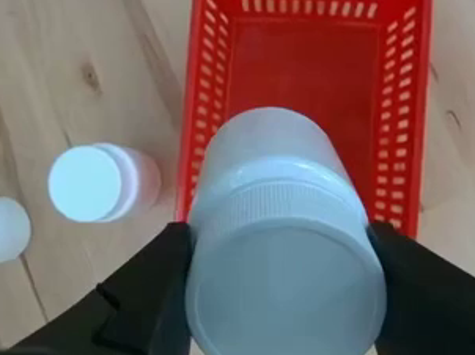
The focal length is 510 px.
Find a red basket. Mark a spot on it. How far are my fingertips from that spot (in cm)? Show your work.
Where the fingertips would meet: pixel (289, 250), depth ≈ 10.9 cm
Red basket: pixel (310, 25), depth ≈ 30.0 cm
Forward = object depth − fingertip depth = 30.0 − 10.9 = 19.1 cm
Right of the fingertips ≈ 3.1 cm
Down from the fingertips ≈ -9.9 cm
Distance = √(forward² + right² + down²) = √(19.1² + 3.1² + (-9.9)²) = 21.7 cm
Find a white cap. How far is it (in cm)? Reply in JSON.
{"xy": [285, 283], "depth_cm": 8.9}
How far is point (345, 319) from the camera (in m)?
0.090
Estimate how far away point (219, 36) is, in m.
0.281
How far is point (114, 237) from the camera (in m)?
0.308
